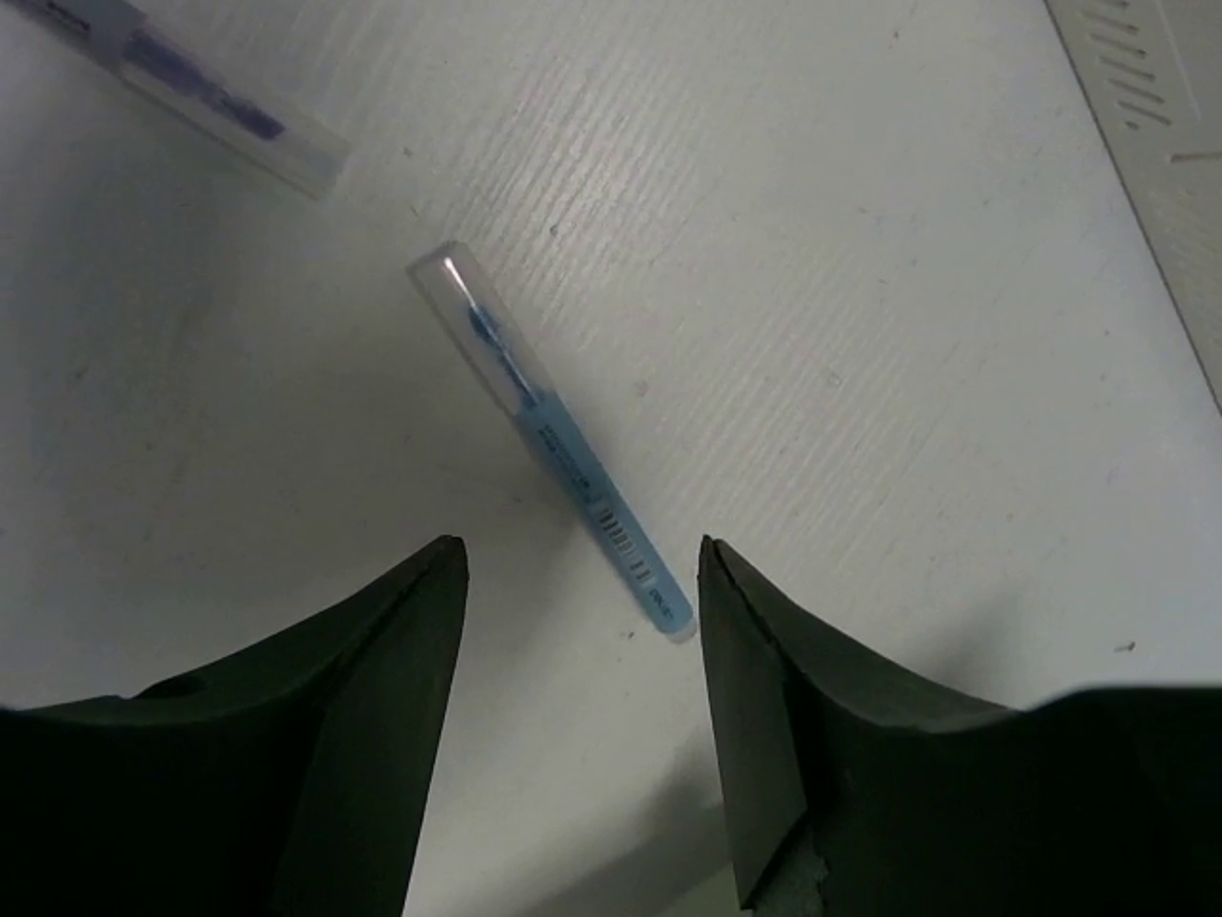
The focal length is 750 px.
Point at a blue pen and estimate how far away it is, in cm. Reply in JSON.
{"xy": [134, 46], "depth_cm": 13.5}
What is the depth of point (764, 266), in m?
0.187
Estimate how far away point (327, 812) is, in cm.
7.8
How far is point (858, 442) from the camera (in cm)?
21.3
